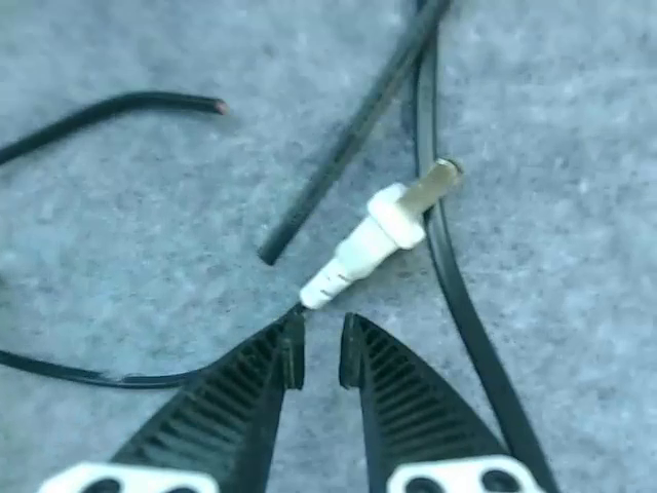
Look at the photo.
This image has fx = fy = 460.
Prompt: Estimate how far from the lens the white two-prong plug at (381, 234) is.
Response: Estimated at 11.7 centimeters.

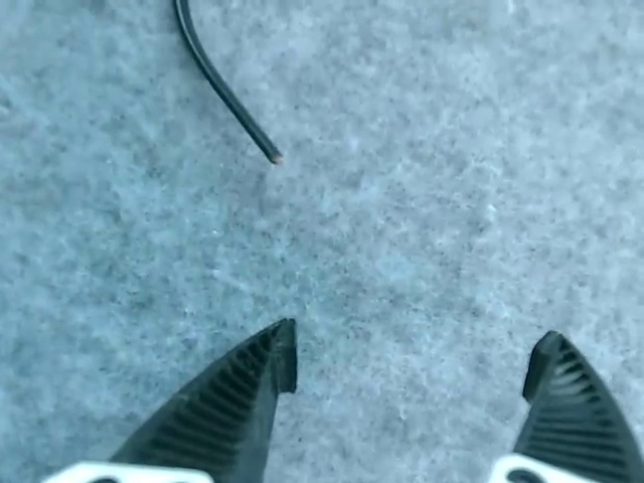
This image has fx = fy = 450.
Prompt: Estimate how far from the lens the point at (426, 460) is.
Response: Estimated at 13.1 centimeters.

